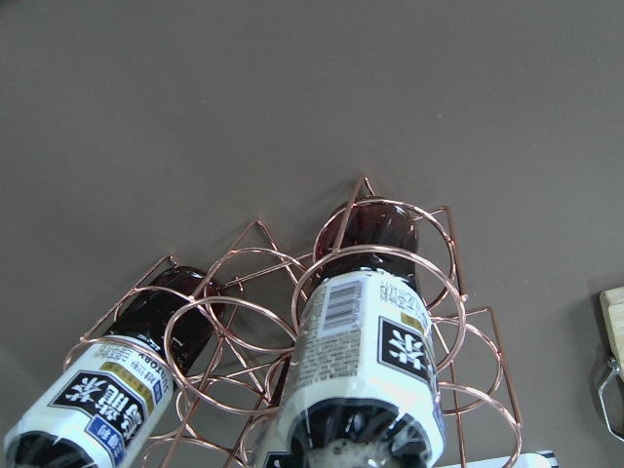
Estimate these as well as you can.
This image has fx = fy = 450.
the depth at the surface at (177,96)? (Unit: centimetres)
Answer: 30.5
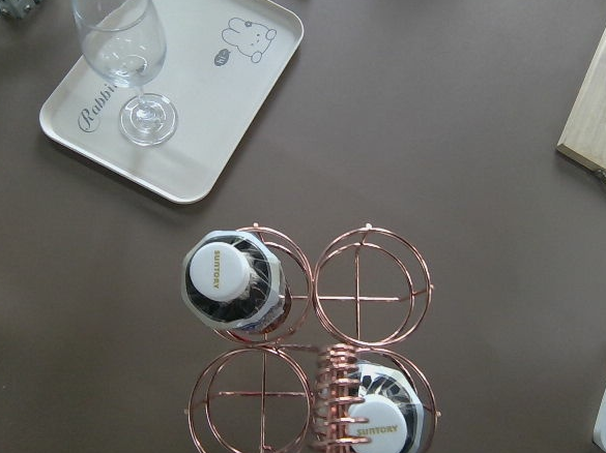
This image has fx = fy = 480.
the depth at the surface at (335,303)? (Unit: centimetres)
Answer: 55.3
